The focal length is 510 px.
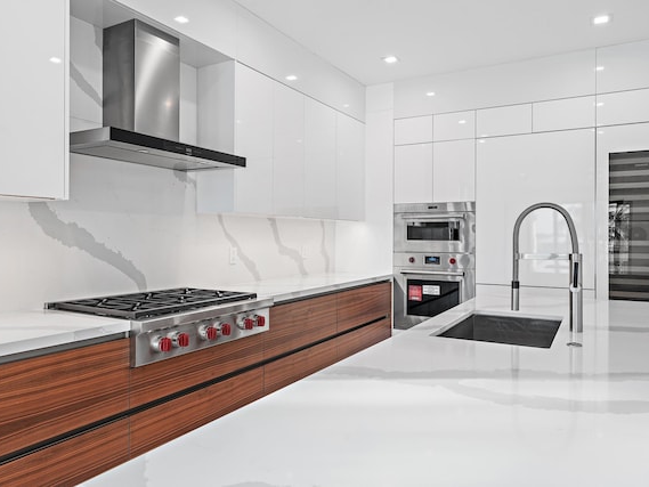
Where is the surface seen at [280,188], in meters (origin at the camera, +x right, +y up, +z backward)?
(-0.29, 0.36, -3.36)

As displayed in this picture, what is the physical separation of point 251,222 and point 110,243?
45.4 inches

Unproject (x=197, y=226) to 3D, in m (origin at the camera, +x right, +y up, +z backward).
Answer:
(-0.77, 0.10, -3.10)

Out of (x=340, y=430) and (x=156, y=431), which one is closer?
(x=340, y=430)

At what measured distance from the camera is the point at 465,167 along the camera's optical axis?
412 centimetres

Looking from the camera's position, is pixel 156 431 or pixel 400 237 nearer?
pixel 156 431

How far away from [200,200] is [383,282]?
1753 mm

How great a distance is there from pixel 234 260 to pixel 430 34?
2.00 m

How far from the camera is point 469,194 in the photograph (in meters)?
4.10

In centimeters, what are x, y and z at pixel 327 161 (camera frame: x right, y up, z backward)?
(3, 64, -397)

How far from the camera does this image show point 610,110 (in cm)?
361

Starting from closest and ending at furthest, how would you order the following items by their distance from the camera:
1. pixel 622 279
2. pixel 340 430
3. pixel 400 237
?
1. pixel 340 430
2. pixel 622 279
3. pixel 400 237

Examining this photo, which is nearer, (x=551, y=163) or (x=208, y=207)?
(x=208, y=207)

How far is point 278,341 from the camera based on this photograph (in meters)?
2.81

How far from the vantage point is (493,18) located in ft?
10.4

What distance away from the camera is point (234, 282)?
3387 millimetres

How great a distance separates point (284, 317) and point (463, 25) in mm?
2171

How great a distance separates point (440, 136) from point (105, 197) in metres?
2.72

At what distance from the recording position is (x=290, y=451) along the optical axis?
0.75 metres

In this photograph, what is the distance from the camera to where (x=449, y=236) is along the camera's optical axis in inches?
164

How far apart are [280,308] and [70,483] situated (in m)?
1.33

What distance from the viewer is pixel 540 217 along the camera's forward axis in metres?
3.84

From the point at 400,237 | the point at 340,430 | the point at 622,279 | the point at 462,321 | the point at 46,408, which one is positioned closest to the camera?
the point at 340,430
